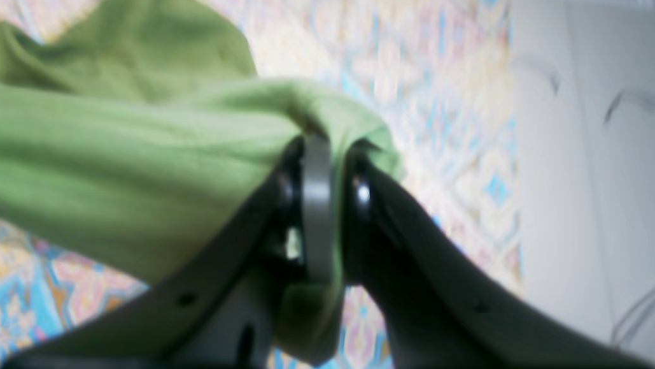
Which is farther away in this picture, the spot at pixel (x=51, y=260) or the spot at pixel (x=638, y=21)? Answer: The spot at pixel (x=638, y=21).
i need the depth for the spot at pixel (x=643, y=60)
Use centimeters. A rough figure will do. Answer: Approximately 40 cm.
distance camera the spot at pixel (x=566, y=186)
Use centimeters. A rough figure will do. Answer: Approximately 35 cm.
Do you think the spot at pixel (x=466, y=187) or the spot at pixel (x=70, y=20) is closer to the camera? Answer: The spot at pixel (x=466, y=187).
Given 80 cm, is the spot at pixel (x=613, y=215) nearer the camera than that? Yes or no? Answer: Yes.
